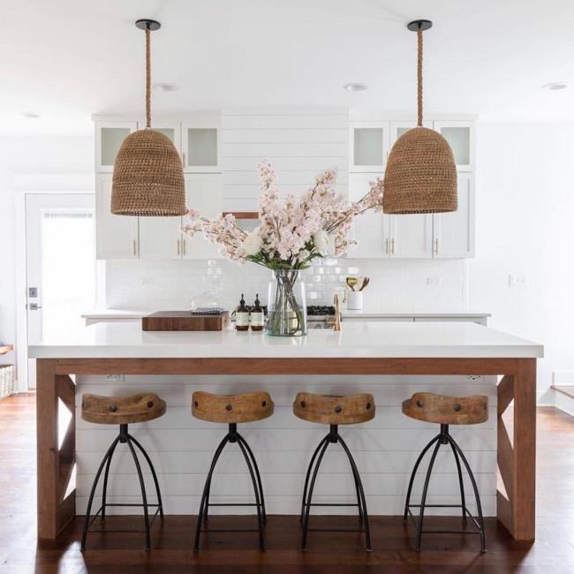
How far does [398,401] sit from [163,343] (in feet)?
4.18

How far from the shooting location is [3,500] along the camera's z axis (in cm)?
304

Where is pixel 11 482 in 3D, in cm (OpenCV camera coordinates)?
(-169, 120, 328)

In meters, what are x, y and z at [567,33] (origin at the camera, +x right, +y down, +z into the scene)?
(1.71, -1.54, 3.25)

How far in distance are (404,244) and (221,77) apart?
2195mm

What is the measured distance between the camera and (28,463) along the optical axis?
3605 mm

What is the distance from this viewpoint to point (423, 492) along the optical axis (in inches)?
100

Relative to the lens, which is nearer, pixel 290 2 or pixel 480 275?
pixel 290 2

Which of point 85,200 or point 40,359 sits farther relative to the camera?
point 85,200

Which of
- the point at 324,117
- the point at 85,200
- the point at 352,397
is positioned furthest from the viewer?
the point at 85,200

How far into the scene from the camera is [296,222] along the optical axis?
8.40ft

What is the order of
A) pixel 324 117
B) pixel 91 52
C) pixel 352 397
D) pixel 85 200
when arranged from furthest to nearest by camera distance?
pixel 85 200 > pixel 324 117 > pixel 91 52 > pixel 352 397

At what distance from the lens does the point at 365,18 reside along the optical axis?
305cm

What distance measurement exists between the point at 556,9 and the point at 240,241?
7.13ft

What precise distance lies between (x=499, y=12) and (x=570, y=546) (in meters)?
2.81

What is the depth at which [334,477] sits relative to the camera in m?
2.86

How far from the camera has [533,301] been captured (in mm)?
5355

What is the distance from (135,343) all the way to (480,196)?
13.1ft

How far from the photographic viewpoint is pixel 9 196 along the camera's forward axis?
18.5 feet

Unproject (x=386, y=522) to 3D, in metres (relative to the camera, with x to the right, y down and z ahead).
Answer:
(0.52, 1.23, 2.79)

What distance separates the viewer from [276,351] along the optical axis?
2.49m

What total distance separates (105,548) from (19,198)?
4.27 m

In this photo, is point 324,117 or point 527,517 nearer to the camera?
point 527,517
